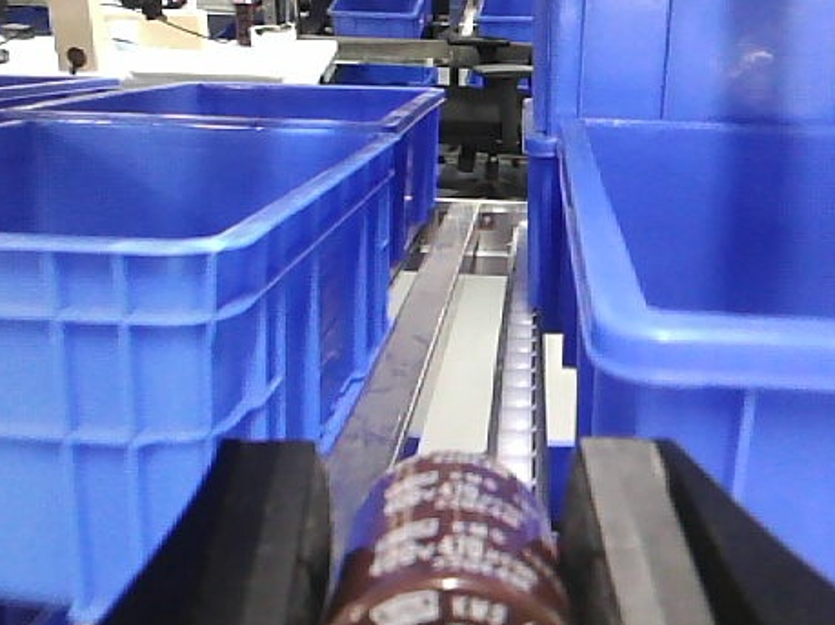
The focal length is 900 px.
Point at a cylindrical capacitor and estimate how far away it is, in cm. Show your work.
Position in the image: (448, 571)
Edges: (337, 587), (564, 587)
Apparent size = 564 − 337 = 227 px
Physical size ≈ 2.6 cm
Distance = focal length × physical size ÷ apparent size = 900 × 2.6 ÷ 227 = 10.3 cm
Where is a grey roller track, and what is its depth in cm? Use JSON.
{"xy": [515, 371], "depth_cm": 69.1}
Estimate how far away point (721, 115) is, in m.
0.695
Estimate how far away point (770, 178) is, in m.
0.665
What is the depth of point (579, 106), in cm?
70.3
